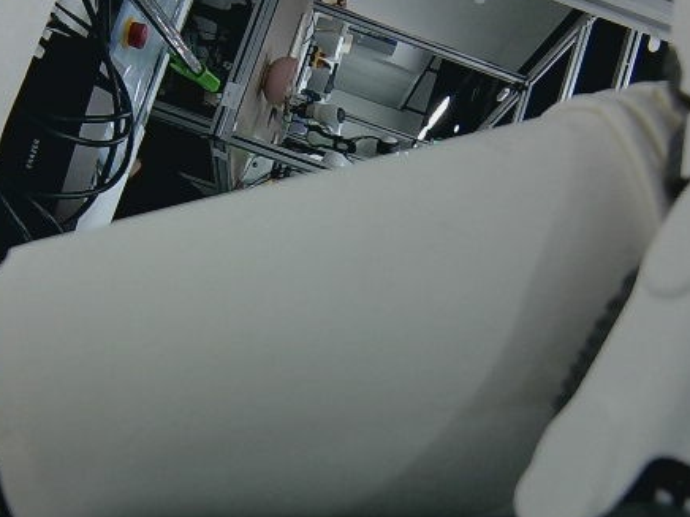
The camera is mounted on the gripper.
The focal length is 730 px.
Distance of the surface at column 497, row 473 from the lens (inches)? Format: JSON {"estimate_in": 4.1}
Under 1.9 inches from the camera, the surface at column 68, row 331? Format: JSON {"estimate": false}
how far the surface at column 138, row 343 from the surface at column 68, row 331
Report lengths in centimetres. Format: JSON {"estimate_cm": 1.3}
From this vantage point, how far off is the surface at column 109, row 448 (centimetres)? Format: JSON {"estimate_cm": 10.7}
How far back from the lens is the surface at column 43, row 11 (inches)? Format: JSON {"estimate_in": 19.3}
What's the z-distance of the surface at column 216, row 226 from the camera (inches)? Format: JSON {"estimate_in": 4.5}
